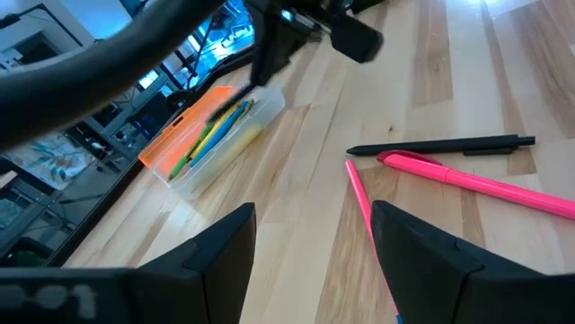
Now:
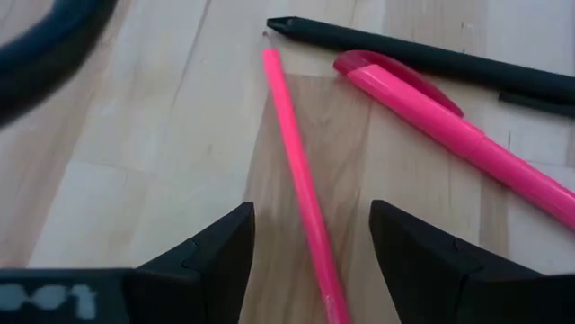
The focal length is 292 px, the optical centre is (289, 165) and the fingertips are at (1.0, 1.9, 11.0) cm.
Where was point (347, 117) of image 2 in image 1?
[387, 180]
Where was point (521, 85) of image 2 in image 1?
[471, 145]
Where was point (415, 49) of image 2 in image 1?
[419, 144]
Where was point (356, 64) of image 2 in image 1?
[385, 155]
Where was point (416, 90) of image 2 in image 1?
[414, 159]
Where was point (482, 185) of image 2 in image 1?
[461, 194]
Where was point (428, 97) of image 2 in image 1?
[420, 160]
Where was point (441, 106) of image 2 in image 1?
[430, 163]
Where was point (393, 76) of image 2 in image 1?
[402, 156]
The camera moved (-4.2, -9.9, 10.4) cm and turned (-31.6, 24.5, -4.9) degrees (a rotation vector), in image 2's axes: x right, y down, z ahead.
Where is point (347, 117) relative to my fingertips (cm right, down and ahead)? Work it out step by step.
In image 1: (387, 180)
Lens distortion: small
Corrected for the turn = (387, 180) rotated by (31.6, -24.5, 4.9) degrees = (265, 11)
Shift in y = 11 - 117 = -106 px
Pixels from centre = 11 - 165 = -154 px
Depth = (focal length · move down - pixels from centre · move ahead) / shift = (292 · (-9.9) - (-154) · 10.4) / (-106) = (-2890.8 - (-1601.6)) / (-106) = -1289.2 / (-106) = 12.2 cm
Right of the camera = (x - centre x) · depth / focal length = (347 - 289) · 12.2 / 292 = 2.4 cm
Down from the camera = (y - centre y) · depth / focal length = (117 - 165) · 12.2 / 292 = -2.0 cm
Offset = (right, down, depth) - fingertips = (2.4, -2.0, 12.2) - (1.0, 1.9, 11.0) = (1.4, -3.9, 1.2) cm
Is that point where the fingertips would close? no
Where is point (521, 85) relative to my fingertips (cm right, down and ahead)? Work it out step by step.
In image 1: (471, 145)
Lens distortion: small
Corrected for the turn = (471, 145) rotated by (31.6, -24.5, 4.9) degrees = (351, -13)
Shift in x = 351 - 521 = -170 px
Pixels from centre = 351 - 289 = 62 px
Depth = (focal length · move right - pixels from centre · move ahead) / shift = (292 · (-4.2) - 62 · 10.4) / (-170) = (-1226.4 - 644.8) / (-170) = -1871.2 / (-170) = 11.0 cm
Right of the camera = (x - centre x) · depth / focal length = (521 - 289) · 11.0 / 292 = 8.7 cm
Down from the camera = (y - centre y) · depth / focal length = (85 - 165) · 11.0 / 292 = -3.0 cm
Offset = (right, down, depth) - fingertips = (8.7, -3.0, 11.0) - (1.0, 1.9, 11.0) = (7.7, -4.9, 0.0) cm
Is that point where the fingertips would close? no
